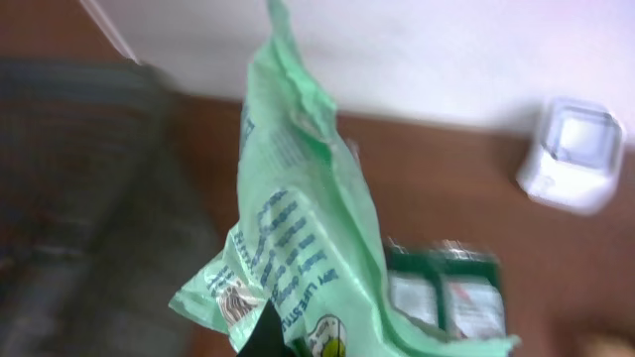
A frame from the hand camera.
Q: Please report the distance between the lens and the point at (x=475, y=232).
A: 450 millimeters, roughly.
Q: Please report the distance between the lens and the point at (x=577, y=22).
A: 403 millimeters, roughly.
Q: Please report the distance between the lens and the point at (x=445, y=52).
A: 478 millimeters, roughly.
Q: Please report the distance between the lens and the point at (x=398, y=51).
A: 496 millimeters, roughly.
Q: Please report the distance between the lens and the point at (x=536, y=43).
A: 436 millimeters, roughly.
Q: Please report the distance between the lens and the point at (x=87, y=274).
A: 244 millimeters, roughly.
